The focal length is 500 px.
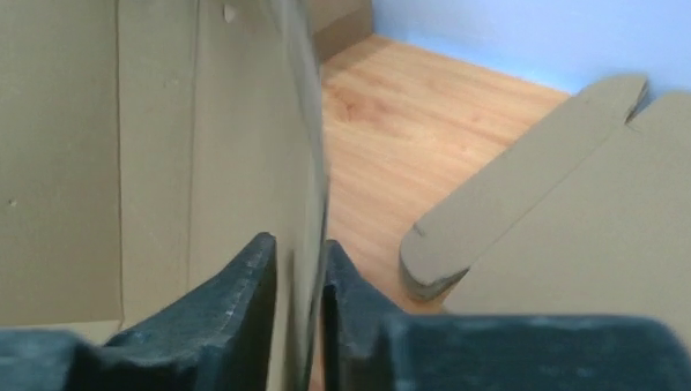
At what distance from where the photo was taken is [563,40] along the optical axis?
0.56 m

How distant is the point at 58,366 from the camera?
0.110 ft

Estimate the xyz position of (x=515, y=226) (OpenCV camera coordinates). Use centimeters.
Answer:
(14.6, 2.7, 43.6)

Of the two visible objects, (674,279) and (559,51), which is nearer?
(674,279)

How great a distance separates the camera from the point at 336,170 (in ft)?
1.69

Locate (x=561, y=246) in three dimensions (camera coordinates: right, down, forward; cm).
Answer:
(17.6, 4.2, 41.8)

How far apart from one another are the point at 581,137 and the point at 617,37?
0.375 feet

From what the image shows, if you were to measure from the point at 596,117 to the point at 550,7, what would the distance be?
0.423 feet

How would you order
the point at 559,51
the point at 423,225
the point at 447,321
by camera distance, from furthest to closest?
the point at 559,51, the point at 423,225, the point at 447,321

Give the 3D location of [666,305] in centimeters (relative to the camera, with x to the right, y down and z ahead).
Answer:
(23.3, 8.0, 37.5)

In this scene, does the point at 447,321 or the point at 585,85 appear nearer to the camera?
the point at 447,321

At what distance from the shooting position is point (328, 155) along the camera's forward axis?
0.53m

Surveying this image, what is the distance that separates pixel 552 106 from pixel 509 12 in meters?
0.12

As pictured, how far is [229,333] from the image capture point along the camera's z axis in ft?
0.25

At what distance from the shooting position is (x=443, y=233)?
433 millimetres

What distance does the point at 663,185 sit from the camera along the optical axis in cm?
45.5

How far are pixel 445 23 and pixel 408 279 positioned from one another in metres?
0.39

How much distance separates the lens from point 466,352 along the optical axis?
3.4 cm

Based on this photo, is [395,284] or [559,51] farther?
[559,51]

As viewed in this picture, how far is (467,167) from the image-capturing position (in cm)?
50.4

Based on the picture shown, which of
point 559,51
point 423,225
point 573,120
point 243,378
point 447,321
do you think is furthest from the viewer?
point 559,51

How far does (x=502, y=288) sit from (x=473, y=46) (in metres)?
0.36

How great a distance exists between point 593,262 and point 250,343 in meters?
0.38
